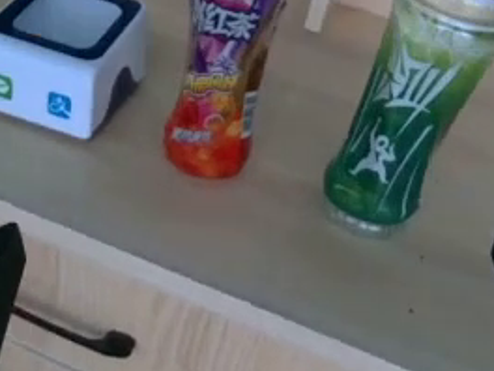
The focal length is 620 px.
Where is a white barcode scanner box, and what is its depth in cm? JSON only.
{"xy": [57, 57], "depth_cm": 40.8}
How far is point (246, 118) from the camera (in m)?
0.412
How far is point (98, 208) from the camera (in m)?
0.411
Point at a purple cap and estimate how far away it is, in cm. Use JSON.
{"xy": [225, 53], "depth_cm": 36.8}
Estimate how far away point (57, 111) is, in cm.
42.6
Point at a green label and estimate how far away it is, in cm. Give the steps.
Position in the image: (414, 83)
Opposite edges: (365, 94), (444, 135)
Apparent size = √((444 - 365)² + (135 - 94)²) = 89 px
Real size ≈ 5.2 cm
Distance from the camera = focal length · real size / apparent size = 620 · 5.2 / 89 = 36.2 cm
